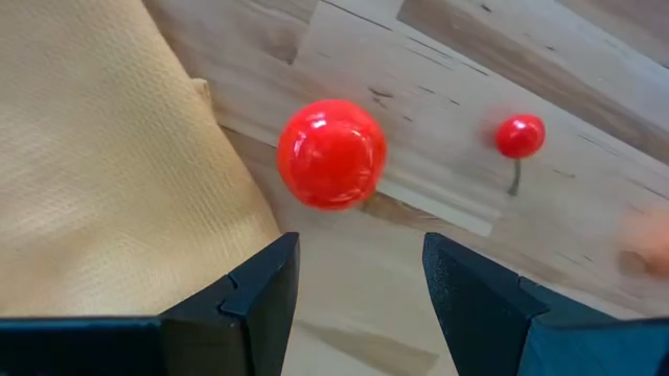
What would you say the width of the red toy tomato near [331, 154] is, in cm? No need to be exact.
5 cm.
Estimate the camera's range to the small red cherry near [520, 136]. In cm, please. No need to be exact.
18 cm.
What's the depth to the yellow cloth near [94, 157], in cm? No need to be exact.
17 cm.
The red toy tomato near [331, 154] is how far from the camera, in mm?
153 mm.
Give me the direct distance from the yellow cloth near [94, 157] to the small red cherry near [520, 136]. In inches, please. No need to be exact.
9 in.
